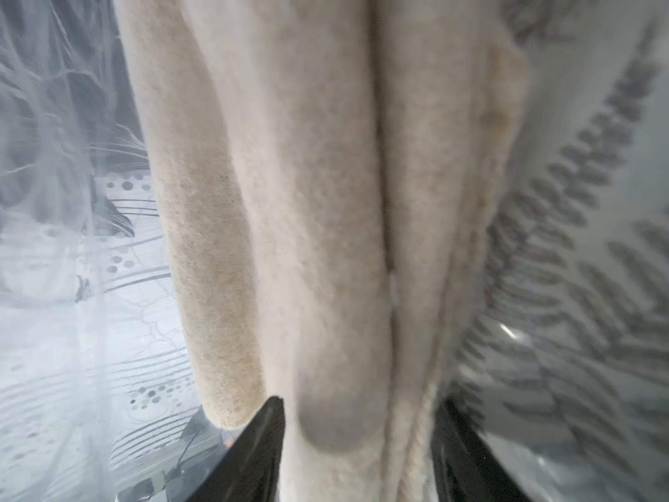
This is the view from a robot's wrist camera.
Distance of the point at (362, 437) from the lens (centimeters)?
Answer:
About 8.3 centimeters
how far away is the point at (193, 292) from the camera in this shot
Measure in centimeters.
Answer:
About 14.6 centimeters
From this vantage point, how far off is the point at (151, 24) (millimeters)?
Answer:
About 108 millimeters
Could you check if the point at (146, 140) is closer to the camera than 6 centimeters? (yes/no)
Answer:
No
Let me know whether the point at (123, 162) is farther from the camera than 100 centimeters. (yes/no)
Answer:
No
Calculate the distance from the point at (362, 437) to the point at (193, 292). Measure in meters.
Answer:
About 0.105 meters
